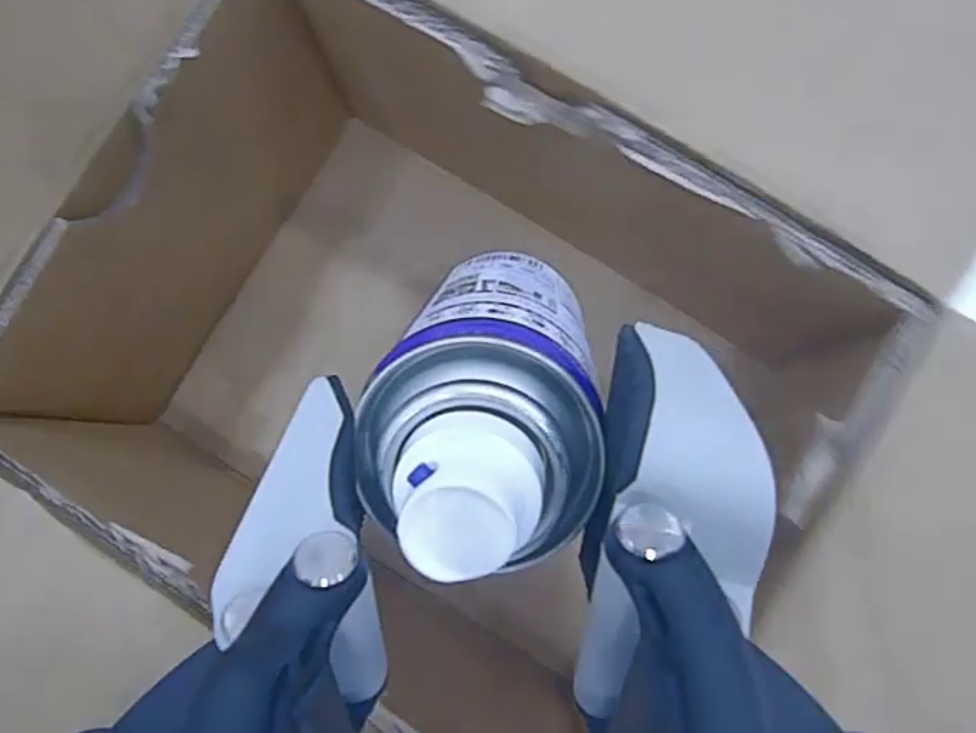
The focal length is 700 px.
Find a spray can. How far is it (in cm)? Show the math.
Pixel: (485, 401)
Edges: (356, 444), (599, 390)
Size in the image = sqrt((599 - 356)^2 + (444 - 390)^2) = 249 px
Actual size: about 3.8 cm
Depth = focal length * actual size / size in the image = 700 * 3.8 / 249 = 10.7 cm
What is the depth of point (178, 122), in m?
0.295
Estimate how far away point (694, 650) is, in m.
0.074
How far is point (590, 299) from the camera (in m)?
0.403
